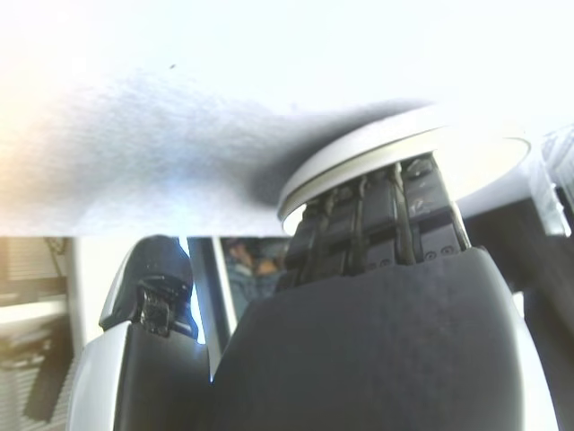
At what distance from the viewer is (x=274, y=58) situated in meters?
0.123

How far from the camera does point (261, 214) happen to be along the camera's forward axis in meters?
0.317

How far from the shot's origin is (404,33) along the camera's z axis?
12.8 centimetres

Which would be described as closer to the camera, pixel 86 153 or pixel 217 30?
pixel 217 30

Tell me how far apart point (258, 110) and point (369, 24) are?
0.063 meters

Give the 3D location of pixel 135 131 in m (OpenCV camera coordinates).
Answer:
(-0.081, -0.047, 0.140)

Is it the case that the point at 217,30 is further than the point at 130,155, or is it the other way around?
the point at 130,155

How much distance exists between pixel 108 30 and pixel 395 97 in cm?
13.9

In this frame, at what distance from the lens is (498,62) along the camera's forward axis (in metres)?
0.162

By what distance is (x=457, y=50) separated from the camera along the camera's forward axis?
14.7 cm

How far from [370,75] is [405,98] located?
0.121ft

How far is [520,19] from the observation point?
13.6 cm

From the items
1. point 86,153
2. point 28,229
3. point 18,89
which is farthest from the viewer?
point 28,229

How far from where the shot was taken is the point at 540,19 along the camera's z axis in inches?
5.47

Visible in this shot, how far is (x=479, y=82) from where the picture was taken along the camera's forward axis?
177 millimetres

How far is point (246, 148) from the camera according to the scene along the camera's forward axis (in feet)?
0.599

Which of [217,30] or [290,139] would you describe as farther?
[290,139]

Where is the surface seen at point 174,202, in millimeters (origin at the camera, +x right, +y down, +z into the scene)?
(-104, -21, 232)

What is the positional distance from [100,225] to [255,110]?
169mm

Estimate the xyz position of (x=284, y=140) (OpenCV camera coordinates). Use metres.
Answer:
(-0.014, -0.056, 0.185)

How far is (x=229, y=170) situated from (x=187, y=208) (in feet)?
0.230

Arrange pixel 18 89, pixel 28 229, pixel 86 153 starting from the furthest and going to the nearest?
pixel 28 229 → pixel 86 153 → pixel 18 89
